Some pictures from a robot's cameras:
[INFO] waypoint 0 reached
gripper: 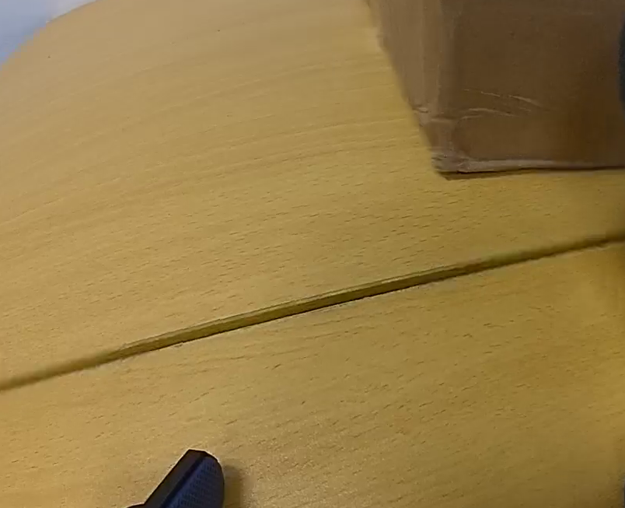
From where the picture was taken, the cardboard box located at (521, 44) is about 5 in away.
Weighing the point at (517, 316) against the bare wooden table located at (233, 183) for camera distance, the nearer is the point at (517, 316).
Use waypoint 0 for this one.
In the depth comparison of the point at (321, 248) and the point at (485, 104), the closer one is the point at (485, 104).
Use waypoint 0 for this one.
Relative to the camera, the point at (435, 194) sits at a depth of 7 in.
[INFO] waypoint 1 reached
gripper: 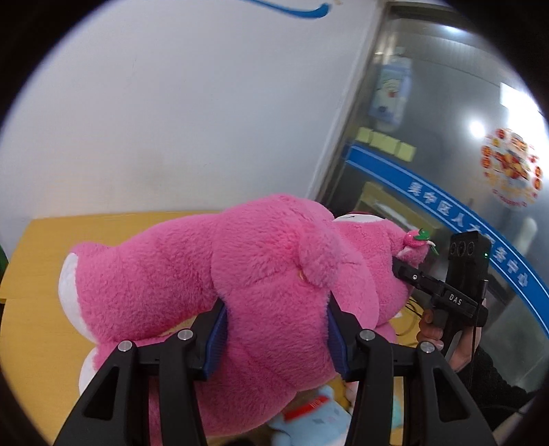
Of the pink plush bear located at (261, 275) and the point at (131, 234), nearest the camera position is the pink plush bear located at (261, 275).
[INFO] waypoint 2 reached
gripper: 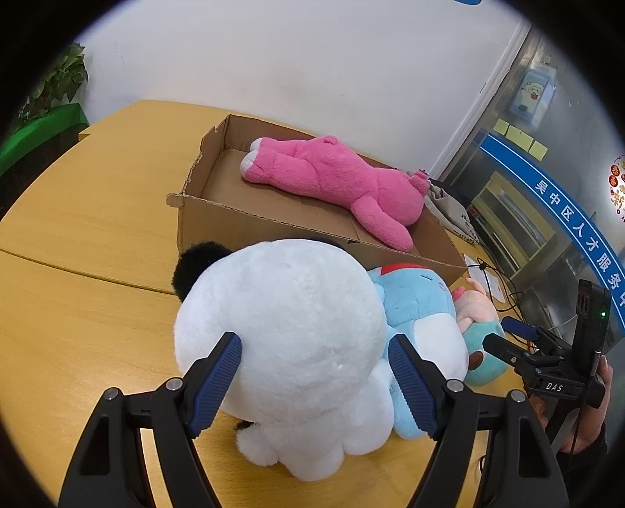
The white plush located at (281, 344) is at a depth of 5 in.
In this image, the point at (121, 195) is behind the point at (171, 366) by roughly 3 in.
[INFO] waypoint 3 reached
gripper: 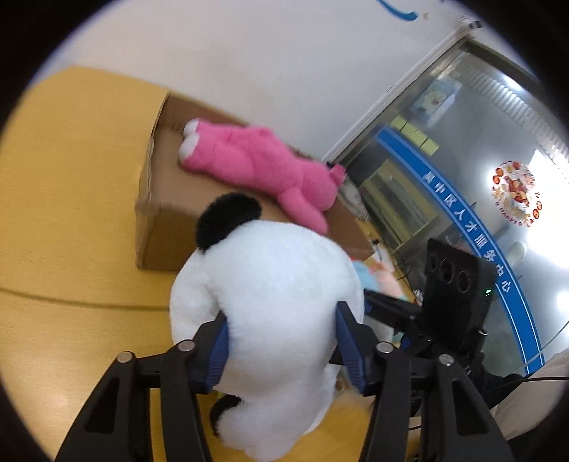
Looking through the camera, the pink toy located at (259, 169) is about 15 in away.
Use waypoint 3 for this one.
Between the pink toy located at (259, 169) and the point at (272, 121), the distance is 25 in.
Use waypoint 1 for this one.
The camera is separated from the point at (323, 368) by 4 in.
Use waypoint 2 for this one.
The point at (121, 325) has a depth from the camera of 7 in.
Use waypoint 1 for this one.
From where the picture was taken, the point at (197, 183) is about 31 in away.
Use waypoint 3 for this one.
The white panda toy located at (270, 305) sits 4 in from the camera.
